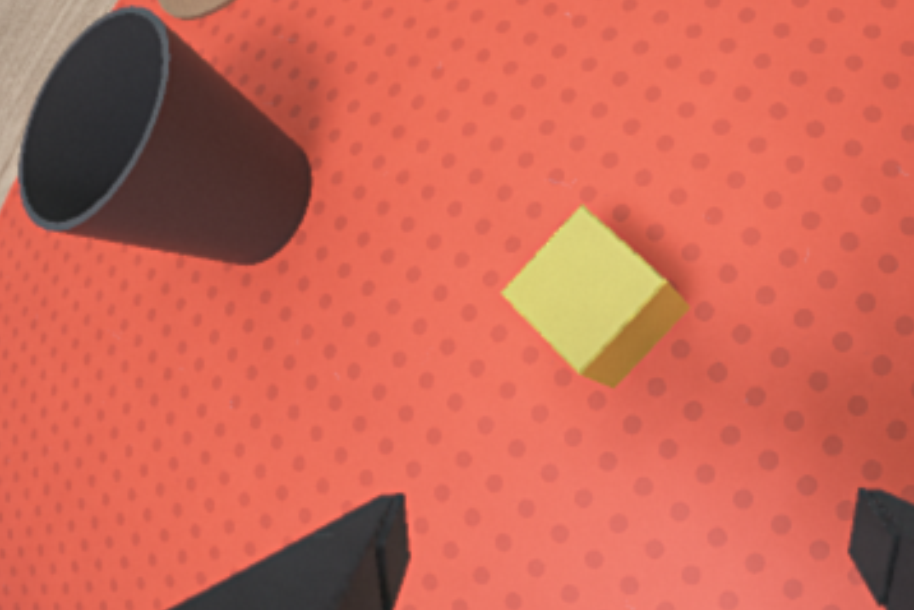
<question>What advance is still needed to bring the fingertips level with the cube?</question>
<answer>0.119 m along the approach axis.</answer>
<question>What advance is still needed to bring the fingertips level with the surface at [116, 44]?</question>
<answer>0.175 m along the approach axis.</answer>
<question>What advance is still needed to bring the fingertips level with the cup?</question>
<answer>0.143 m along the approach axis.</answer>
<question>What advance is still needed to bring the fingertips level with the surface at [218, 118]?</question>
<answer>0.159 m along the approach axis.</answer>
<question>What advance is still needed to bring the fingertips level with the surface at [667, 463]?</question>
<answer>0.125 m along the approach axis.</answer>
